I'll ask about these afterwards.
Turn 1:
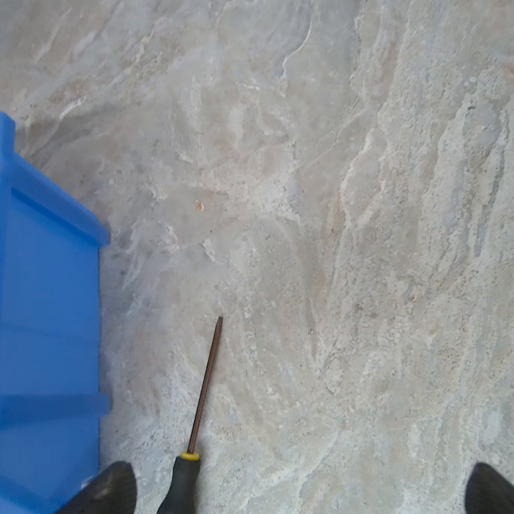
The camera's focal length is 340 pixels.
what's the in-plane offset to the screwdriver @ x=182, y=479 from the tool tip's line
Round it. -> 8 cm to the left, then 14 cm down
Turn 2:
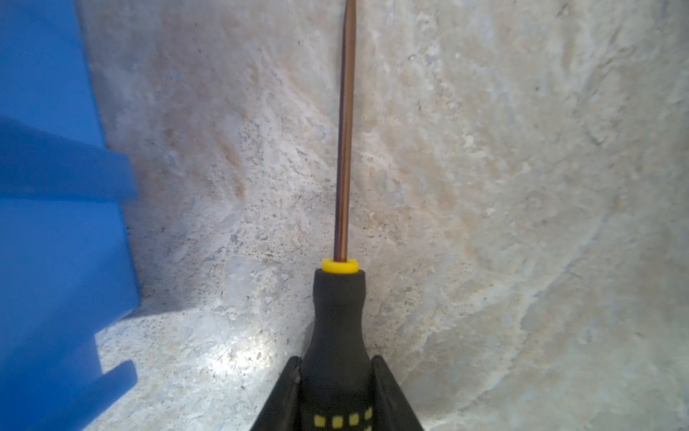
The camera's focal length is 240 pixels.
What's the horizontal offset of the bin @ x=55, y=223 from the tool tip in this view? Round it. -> 8 cm to the left
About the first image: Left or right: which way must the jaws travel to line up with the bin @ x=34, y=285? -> Left
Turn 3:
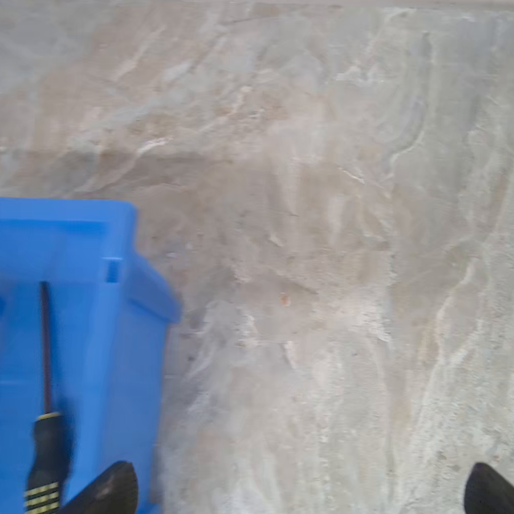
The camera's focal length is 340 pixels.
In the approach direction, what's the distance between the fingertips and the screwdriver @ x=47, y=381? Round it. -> 14 cm
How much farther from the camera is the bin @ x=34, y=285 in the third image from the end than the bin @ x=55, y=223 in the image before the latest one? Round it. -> 15 cm
